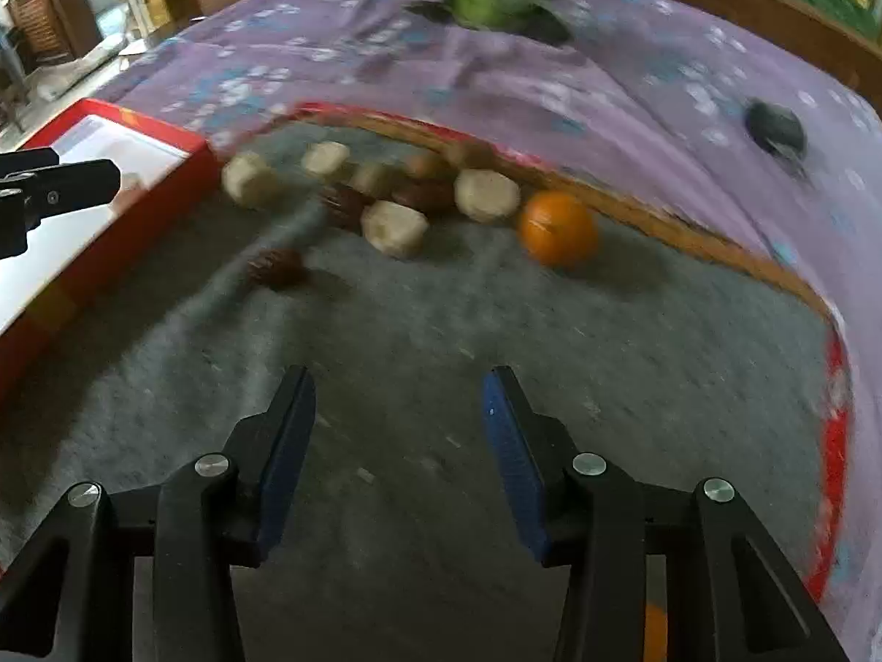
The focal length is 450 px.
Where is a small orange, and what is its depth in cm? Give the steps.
Position in the image: (560, 235)
Edge pixels: (539, 192), (575, 263)
Size in pixels = √((575 − 539)² + (263 − 192)²) = 80 px
Physical size ≈ 3.6 cm
Depth = focal length × physical size ÷ size in pixels = 450 × 3.6 ÷ 80 = 20.2 cm
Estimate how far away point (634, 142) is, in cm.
25.4
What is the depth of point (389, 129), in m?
0.273
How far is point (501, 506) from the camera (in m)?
0.144
